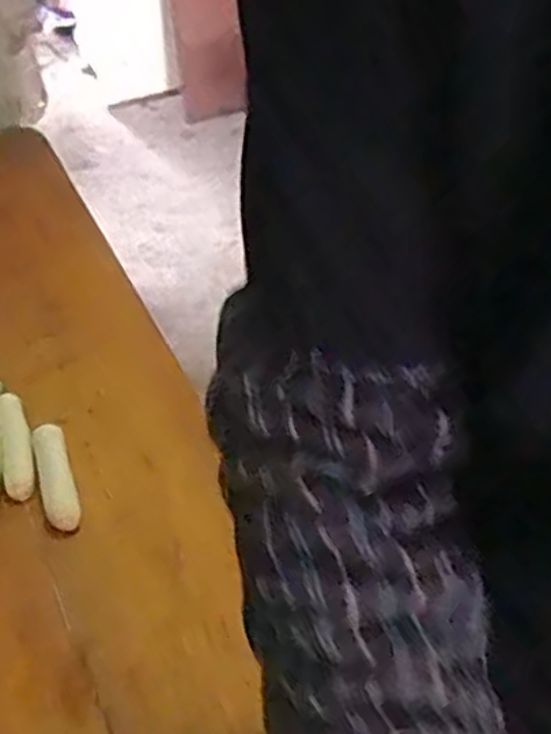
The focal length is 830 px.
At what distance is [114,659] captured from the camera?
1.946 feet

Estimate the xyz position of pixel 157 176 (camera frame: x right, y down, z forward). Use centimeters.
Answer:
(-35.4, -54.4, 250.0)

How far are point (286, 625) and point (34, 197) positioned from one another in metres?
0.880

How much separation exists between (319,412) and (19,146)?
98.4 centimetres

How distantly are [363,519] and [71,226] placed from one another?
82.0 cm

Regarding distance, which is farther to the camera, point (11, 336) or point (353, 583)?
point (11, 336)

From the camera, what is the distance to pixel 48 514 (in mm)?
666

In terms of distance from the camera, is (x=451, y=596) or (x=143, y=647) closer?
(x=451, y=596)

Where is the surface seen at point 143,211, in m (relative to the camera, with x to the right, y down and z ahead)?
(-0.371, -0.418, 2.347)

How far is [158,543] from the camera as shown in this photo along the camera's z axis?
65.6 cm

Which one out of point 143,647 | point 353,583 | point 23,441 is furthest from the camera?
point 23,441

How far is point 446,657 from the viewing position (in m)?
0.328

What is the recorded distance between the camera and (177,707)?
1.845 feet

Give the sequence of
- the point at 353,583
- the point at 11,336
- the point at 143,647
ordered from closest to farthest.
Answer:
1. the point at 353,583
2. the point at 143,647
3. the point at 11,336

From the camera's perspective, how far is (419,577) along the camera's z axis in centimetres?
33.0

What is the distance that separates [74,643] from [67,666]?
22mm

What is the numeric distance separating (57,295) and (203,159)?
1714 mm

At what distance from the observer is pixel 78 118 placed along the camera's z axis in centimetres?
276.9

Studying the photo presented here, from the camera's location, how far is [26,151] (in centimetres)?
115.6

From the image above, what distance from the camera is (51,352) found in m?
0.849

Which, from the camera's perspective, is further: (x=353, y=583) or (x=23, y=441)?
(x=23, y=441)

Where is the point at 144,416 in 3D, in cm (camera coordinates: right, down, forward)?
(-12.3, 4.9, 76.5)

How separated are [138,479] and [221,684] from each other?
0.198 m
